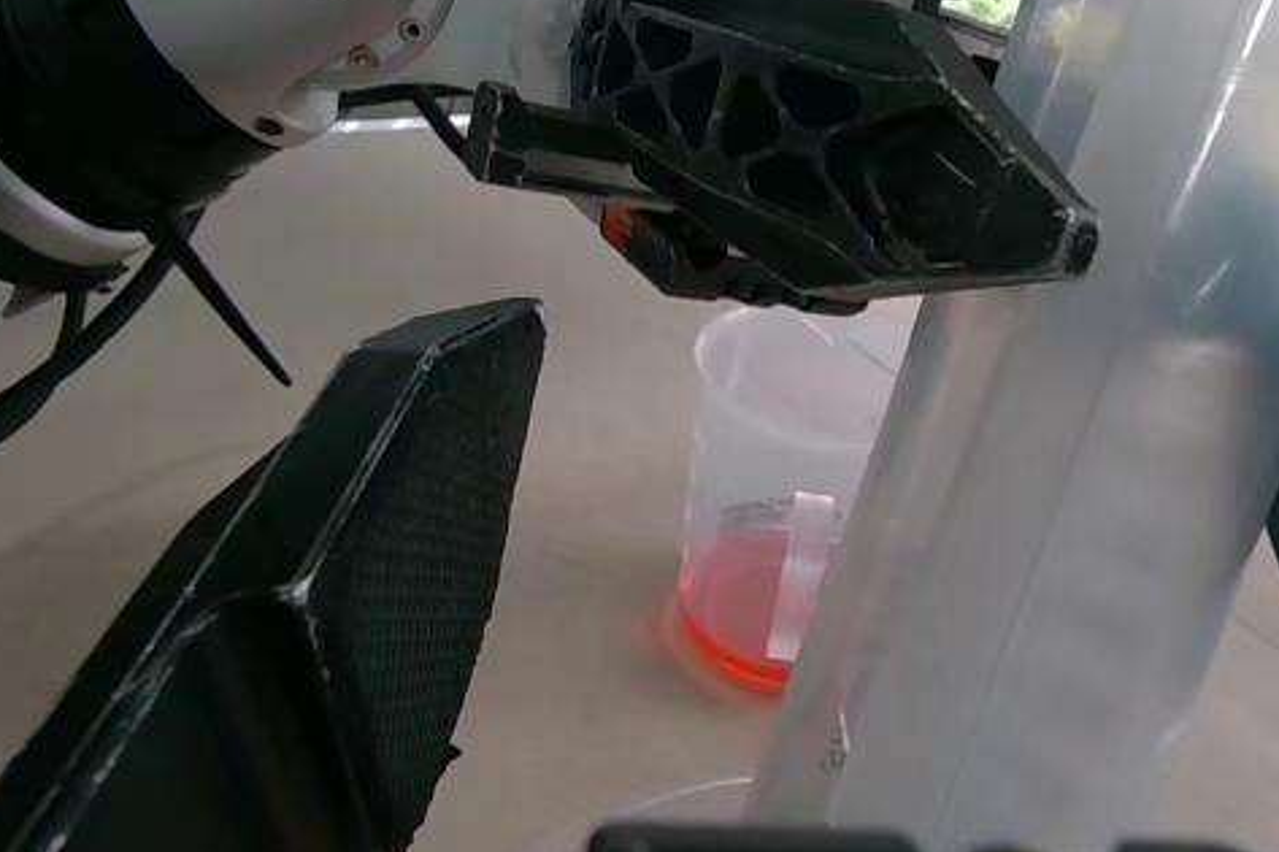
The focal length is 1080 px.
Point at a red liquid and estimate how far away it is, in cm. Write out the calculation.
Pixel: (728, 588)
Opposite edges: (732, 531), (732, 677)
Apparent size = 677 - 531 = 146 px
Real size ≈ 3.9 cm
Depth = focal length * real size / apparent size = 1080 * 3.9 / 146 = 28.8 cm
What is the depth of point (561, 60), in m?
0.156
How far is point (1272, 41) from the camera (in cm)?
8.3
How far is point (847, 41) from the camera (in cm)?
10.0
